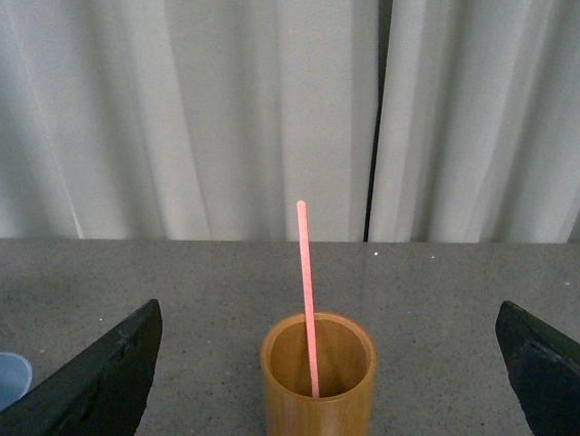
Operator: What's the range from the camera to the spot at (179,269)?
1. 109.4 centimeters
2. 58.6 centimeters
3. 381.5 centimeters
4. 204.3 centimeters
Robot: 2.
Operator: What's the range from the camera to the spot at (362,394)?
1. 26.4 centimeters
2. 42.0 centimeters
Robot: 1.
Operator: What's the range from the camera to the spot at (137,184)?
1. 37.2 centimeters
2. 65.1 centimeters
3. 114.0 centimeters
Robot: 2.
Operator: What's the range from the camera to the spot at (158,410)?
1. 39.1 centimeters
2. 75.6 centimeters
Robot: 1.
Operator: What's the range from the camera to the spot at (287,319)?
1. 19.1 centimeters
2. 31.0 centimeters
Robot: 2.
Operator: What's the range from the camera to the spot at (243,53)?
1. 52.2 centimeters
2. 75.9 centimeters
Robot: 1.
